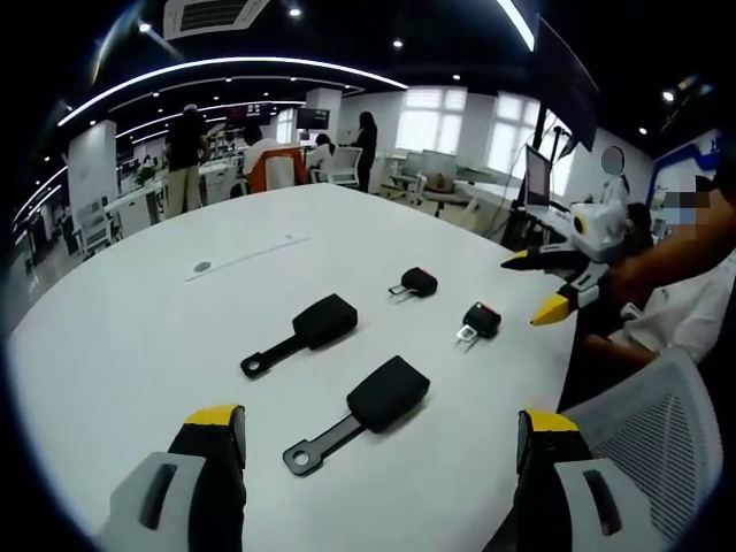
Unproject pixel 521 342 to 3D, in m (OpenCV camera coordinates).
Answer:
(0.225, 0.073, 0.338)

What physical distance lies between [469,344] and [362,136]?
13.454 feet

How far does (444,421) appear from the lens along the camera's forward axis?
224 mm

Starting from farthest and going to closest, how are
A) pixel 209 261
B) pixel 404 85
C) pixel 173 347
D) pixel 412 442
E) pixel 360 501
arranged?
pixel 404 85
pixel 209 261
pixel 173 347
pixel 412 442
pixel 360 501

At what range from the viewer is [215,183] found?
232.1 cm

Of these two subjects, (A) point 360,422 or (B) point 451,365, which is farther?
(B) point 451,365

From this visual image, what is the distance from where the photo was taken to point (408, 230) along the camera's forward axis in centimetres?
68.7

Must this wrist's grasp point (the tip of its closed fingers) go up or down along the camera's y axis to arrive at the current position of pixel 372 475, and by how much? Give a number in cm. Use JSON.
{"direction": "down", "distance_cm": 9.7}

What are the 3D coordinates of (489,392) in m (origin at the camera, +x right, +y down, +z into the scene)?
(0.131, 0.116, 0.256)

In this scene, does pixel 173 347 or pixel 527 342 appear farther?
pixel 527 342

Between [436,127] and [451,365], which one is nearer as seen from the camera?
[451,365]

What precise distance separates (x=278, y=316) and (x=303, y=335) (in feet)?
0.234

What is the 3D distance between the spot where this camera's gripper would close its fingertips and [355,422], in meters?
0.115

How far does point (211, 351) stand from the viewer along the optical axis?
0.252 meters

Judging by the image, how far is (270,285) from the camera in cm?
38.4

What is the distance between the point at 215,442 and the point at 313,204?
2.931 feet

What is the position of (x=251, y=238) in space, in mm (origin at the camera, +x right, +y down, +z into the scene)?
(-319, -143, 537)

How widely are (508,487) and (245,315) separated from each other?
1.274ft

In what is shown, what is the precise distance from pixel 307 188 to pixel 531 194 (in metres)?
1.025

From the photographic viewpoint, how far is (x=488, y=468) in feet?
0.581

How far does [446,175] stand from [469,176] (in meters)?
1.149

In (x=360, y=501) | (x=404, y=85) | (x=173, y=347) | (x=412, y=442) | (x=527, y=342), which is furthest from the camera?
(x=404, y=85)

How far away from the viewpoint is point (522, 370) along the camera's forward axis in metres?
0.287

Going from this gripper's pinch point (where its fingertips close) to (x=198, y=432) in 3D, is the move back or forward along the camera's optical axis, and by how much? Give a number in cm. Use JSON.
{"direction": "back", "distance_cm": 5.1}

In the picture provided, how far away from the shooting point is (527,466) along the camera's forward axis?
0.198 ft

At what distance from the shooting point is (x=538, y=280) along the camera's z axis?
542 mm

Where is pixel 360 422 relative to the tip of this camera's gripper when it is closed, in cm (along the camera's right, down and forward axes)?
(-2.1, 6.1, 9.3)
